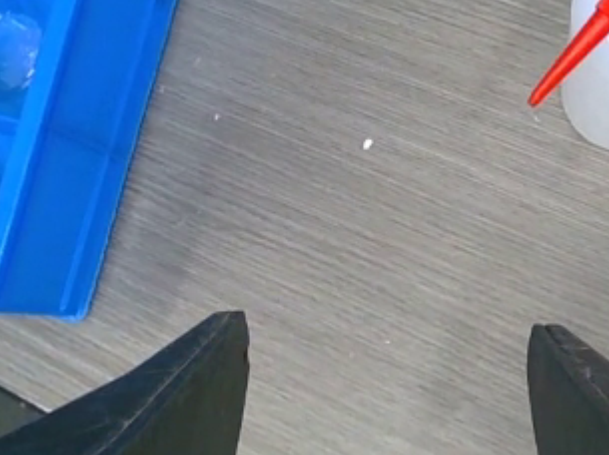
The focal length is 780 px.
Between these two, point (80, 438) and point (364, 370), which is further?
point (364, 370)

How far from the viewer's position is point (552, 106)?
36.3 centimetres

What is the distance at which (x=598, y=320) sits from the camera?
343 millimetres

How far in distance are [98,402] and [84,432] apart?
0.035 feet

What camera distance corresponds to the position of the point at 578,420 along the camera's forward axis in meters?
0.103

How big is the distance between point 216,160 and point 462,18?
14.2cm

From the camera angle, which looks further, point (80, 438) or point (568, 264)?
point (568, 264)

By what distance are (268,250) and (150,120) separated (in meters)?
0.096

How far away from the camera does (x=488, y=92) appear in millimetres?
373

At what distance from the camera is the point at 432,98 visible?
1.246 feet

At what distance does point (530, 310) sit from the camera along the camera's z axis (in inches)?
13.87

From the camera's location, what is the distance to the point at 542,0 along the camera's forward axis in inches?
14.63

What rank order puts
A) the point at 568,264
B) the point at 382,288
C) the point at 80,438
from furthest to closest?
1. the point at 382,288
2. the point at 568,264
3. the point at 80,438

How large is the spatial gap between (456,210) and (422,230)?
0.062ft

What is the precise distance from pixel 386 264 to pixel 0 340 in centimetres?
20.7

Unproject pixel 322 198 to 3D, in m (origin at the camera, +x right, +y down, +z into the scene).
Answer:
(0.010, -0.014, 0.388)

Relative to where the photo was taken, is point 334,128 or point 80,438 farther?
point 334,128

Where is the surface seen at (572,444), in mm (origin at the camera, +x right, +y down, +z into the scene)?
(38, 30, 105)

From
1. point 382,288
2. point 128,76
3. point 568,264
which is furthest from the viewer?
point 128,76

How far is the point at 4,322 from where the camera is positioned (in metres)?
0.426

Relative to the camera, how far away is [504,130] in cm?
36.8

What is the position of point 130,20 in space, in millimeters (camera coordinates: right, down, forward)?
(-82, -99, 389)

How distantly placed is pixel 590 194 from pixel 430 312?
0.093 meters
